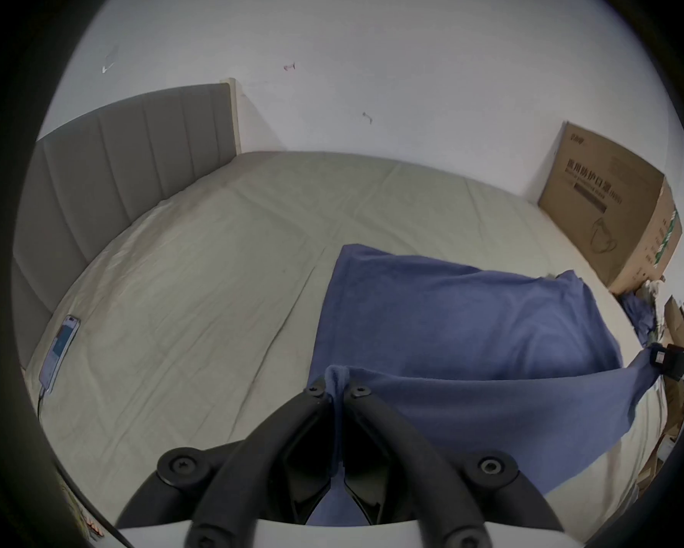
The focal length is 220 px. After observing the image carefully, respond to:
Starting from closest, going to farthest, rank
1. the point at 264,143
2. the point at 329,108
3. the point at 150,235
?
the point at 150,235 → the point at 329,108 → the point at 264,143

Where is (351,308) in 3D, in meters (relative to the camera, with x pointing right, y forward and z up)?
(0.011, 0.251, -0.040)

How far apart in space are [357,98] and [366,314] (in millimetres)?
873

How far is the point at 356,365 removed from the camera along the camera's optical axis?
19.8cm

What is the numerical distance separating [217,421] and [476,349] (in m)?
0.282

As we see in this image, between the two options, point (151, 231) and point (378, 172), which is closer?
point (151, 231)

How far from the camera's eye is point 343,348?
212mm

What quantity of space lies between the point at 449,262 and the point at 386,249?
103 mm

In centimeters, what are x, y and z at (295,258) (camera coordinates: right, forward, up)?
(-6.7, 31.1, 2.3)

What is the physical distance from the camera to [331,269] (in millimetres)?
299

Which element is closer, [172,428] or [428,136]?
[172,428]

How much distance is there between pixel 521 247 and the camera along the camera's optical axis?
0.405m

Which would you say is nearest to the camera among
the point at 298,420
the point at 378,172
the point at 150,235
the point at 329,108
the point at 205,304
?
the point at 298,420

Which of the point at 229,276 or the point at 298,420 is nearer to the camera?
the point at 298,420

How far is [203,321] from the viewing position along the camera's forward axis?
221 mm

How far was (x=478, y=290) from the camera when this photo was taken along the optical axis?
0.918 feet

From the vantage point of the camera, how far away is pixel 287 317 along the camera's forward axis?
0.778 ft

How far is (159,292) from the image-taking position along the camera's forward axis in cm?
24.6

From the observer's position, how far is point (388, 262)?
30.3 cm

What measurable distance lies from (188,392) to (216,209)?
1.292 feet

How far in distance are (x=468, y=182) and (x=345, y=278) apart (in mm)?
771

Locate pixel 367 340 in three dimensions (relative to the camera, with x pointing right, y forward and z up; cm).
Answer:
(2.7, 22.0, -7.0)

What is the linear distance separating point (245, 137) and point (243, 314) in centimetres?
98.3
